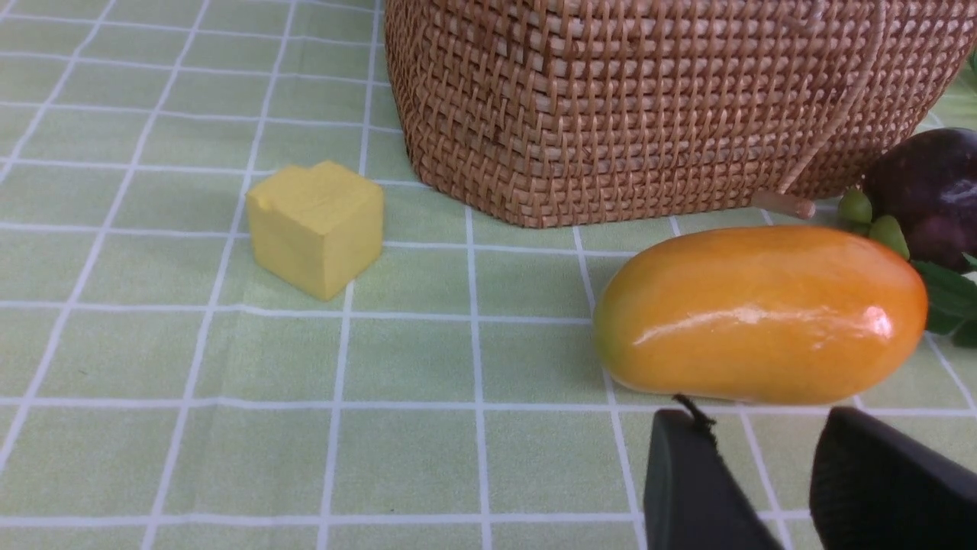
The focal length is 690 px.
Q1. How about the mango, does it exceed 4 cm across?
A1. yes

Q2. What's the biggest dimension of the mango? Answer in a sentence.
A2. End to end, the mango spans about 10.7 cm.

